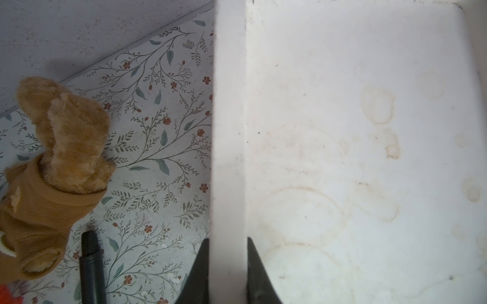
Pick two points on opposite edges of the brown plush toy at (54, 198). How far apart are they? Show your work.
Actual size ≈ 23.6 cm
Opposite edges: (43, 275), (71, 93)
Apparent size = √((71 − 43)² + (275 − 93)²) = 184 px
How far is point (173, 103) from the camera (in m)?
0.349
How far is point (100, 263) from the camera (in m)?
0.295
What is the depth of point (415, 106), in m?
0.113
